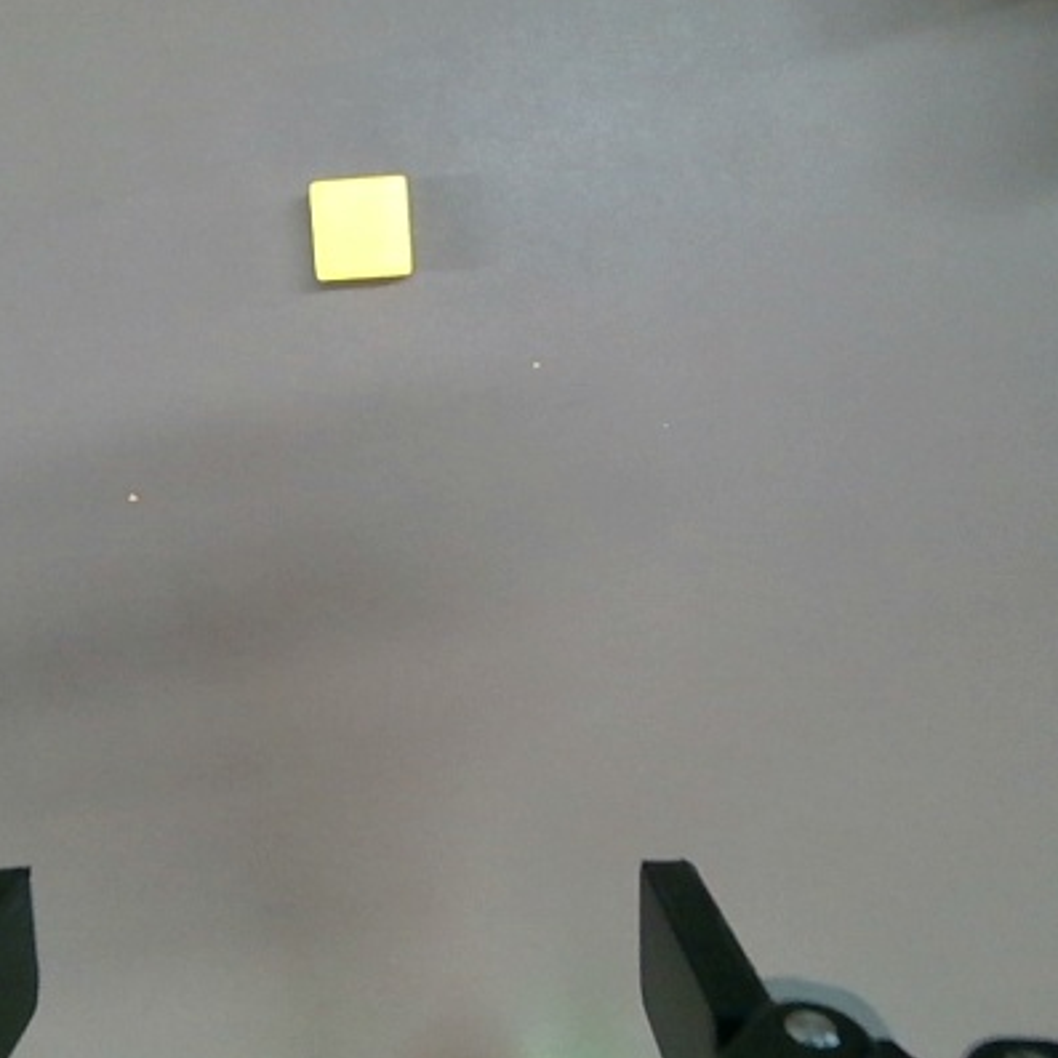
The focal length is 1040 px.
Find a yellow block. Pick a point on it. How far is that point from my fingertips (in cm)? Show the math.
Where the fingertips would meet: pixel (338, 883), depth ≈ 16.4 cm
Yellow block: pixel (361, 217), depth ≈ 52.2 cm
Ahead = object depth - fingertip depth = 52.2 - 16.4 = 35.8 cm
Right of the fingertips ≈ -1.2 cm
Down from the fingertips ≈ -20.7 cm
Distance = sqrt(ahead^2 + right^2 + down^2) = sqrt(35.8^2 + (-1.2)^2 + (-20.7)^2) = 41.4 cm
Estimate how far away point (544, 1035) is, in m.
0.690
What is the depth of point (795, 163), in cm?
55.0
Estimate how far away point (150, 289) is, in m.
0.578
